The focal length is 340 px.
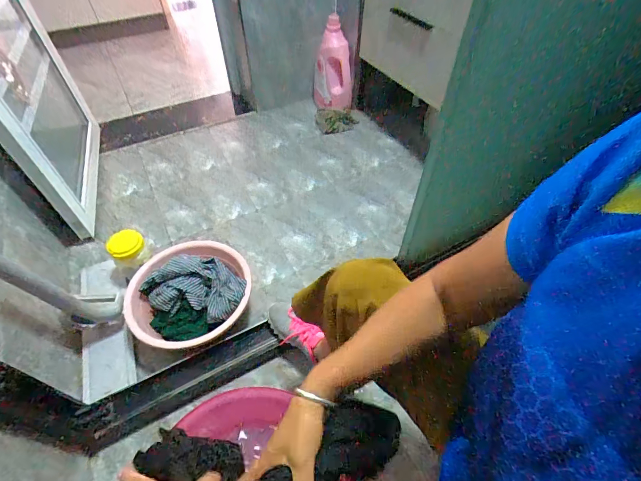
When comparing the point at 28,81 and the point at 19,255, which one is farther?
the point at 28,81

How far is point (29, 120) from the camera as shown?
922 millimetres

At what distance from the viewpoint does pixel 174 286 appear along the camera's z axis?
2.804 ft

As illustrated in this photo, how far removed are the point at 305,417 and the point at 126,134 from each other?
60.86 inches

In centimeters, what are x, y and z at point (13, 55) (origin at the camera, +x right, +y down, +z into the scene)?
(-105.6, -63.5, 117.3)

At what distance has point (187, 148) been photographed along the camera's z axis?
1310 mm

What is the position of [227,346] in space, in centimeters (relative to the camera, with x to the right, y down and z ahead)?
(-23.3, 26.6, 85.3)

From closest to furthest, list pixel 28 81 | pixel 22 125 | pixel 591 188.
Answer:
pixel 591 188 < pixel 22 125 < pixel 28 81

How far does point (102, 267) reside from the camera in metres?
1.03

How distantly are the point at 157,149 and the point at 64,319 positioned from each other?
30.87 inches

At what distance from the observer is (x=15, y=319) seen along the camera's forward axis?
701 millimetres

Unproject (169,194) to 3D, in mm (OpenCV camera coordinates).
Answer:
(-543, -164, 1227)

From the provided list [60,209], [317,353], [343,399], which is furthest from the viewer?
[60,209]

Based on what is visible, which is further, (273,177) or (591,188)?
(273,177)

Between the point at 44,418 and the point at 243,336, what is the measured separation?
400 millimetres

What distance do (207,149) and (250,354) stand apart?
0.80 m

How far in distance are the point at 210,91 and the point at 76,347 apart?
1286 millimetres

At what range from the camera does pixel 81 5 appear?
1127 mm

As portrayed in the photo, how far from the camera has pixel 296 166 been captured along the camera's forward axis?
1288 mm

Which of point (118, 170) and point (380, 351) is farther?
point (118, 170)

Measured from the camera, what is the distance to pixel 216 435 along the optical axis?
0.70m

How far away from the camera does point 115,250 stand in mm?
909

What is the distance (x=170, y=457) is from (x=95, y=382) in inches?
20.57
